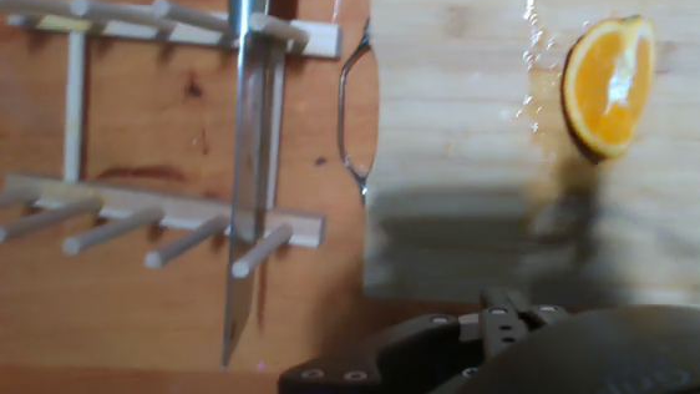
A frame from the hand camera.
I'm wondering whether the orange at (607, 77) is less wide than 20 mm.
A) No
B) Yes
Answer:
A
